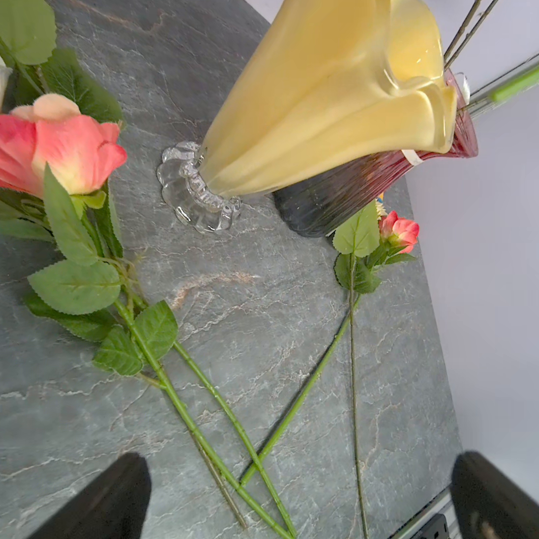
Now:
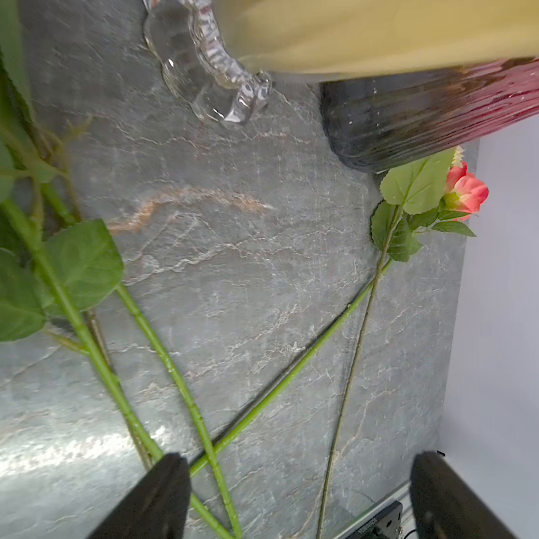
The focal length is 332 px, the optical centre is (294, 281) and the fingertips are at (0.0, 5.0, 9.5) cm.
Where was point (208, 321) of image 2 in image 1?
[233, 362]
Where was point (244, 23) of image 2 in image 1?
[219, 177]
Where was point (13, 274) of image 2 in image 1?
[124, 337]
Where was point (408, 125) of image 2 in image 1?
[339, 195]
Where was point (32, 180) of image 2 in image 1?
[124, 287]
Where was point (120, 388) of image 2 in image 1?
[188, 415]
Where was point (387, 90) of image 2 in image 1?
[319, 181]
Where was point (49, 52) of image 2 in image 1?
[118, 221]
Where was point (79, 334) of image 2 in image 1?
[159, 375]
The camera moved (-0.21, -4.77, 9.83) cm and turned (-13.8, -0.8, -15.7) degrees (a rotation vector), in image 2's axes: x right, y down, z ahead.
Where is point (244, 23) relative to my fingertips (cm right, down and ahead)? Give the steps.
Same point in image 1: (219, 177)
Lens distortion: small, but non-square pixels can throw off triangulation
Depth by eye ≈ 15.3 cm
Right of the camera ≈ -2.3 cm
Down from the camera ≈ -11.2 cm
From the fingertips = (right, down, depth) − fingertips = (-2.3, -11.2, 15.3) − (0.0, 5.0, 9.5) = (-2.3, -16.2, 5.8) cm
If I closed now, would that point be between the fingertips? no
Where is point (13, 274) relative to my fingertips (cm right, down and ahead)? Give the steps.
Same point in image 1: (124, 337)
Lens distortion: small
Corrected for the turn = (124, 337) rotated by (13.8, 0.8, 15.7) degrees = (131, 210)
Disparity in x = 131 − 13 = 118 px
Pixels from centre = 131 − 294 = -163 px
Depth = (focal length × move right − pixels from centre × move ahead) ÷ disparity = (332 × (-0.21) − (-163) × 9.83) ÷ 118 = (-69.72 − (-1602.29)) ÷ 118 = 1532.57 ÷ 118 = 13.0 cm
Right of the camera = (x − centre x) × depth ÷ focal length = (13 − 294) × 13.0 ÷ 332 = -11.0 cm
Down from the camera = (y − centre y) × depth ÷ focal length = (274 − 281) × 13.0 ÷ 332 = -0.3 cm
From the fingertips = (right, down, depth) − fingertips = (-11.0, -0.3, 13.0) − (0.0, 5.0, 9.5) = (-11.0, -5.3, 3.5) cm
If I closed now, would that point be between the fingertips? no
